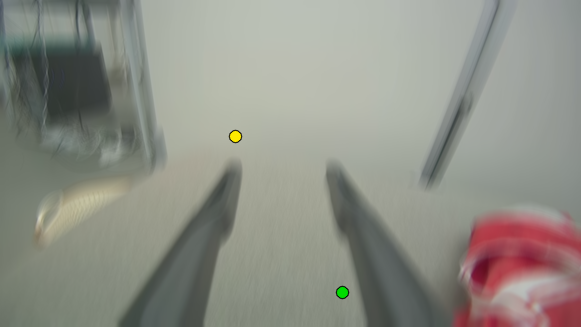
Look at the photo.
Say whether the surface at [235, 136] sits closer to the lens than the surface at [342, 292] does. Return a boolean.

false

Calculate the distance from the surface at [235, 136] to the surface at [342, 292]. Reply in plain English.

Taking depth into account, the surface at [235, 136] and the surface at [342, 292] are 671mm apart.

